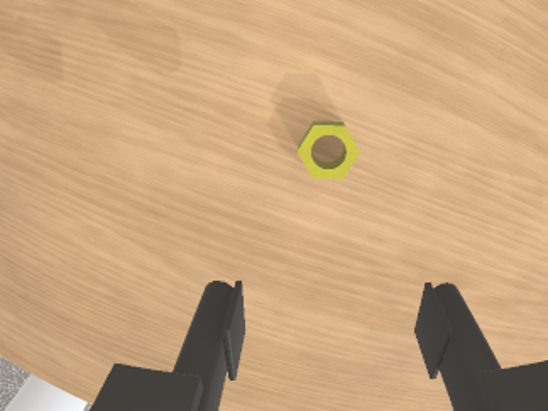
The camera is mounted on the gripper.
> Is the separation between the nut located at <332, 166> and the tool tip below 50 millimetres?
no
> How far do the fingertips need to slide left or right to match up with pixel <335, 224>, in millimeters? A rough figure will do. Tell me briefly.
For pixel <335, 224>: 8 millimetres to the right.
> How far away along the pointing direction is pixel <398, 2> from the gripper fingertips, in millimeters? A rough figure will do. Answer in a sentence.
I'd say 96 millimetres.
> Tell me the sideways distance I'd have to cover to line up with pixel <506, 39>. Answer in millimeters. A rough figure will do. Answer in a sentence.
My estimate is 98 millimetres to the right.
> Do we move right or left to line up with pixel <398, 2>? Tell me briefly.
Right, as far as I can tell.
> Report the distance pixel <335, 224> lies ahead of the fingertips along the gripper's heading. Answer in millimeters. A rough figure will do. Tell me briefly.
Something like 92 millimetres.
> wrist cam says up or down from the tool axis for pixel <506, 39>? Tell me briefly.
Up, toward pixel <506, 39>.
